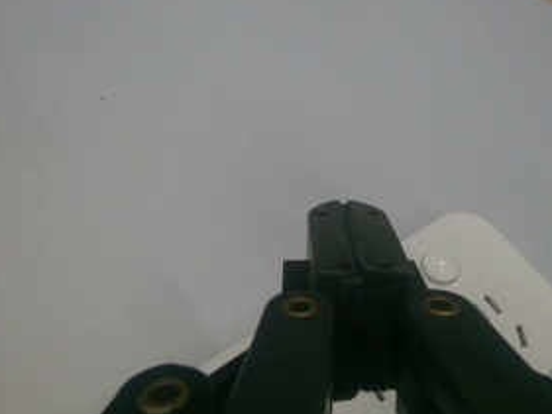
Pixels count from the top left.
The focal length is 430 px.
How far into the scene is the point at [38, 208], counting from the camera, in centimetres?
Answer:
21.4 cm
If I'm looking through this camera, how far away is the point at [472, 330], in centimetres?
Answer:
6.3 cm
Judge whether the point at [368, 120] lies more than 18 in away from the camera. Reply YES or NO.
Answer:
NO
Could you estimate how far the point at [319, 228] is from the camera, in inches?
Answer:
3.6 in
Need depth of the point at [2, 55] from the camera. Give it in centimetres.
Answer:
26.9 cm
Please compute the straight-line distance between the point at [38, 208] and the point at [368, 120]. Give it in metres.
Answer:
0.178 m
